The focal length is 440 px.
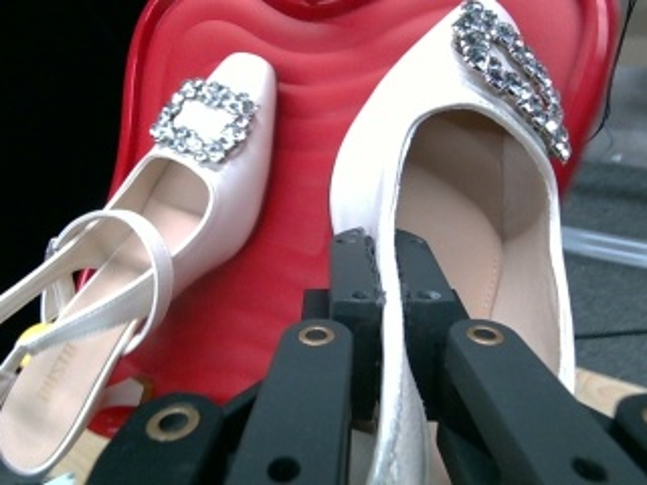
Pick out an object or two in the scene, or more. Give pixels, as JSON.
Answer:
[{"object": "shoe", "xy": [162, 221]}]

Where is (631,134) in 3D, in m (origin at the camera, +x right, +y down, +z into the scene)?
(1.082, -0.379, 1.492)

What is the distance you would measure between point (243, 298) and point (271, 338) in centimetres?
2.8

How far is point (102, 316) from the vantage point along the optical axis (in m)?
0.20

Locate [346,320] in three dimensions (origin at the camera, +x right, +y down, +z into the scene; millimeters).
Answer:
(4, 14, 81)

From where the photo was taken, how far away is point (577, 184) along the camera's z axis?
56.21 inches

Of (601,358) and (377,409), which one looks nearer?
(377,409)

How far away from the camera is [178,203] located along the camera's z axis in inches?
10.00

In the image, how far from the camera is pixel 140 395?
261mm

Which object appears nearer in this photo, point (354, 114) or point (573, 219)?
point (354, 114)

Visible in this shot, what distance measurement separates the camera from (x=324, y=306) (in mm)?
90

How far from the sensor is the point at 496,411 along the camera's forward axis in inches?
2.17

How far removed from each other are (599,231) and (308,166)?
1358 mm

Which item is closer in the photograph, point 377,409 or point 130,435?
point 130,435

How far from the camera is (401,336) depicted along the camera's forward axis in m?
0.08

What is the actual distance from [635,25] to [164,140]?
1430 millimetres

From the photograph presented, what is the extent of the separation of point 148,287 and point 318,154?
0.356 feet

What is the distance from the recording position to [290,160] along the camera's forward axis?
244 millimetres
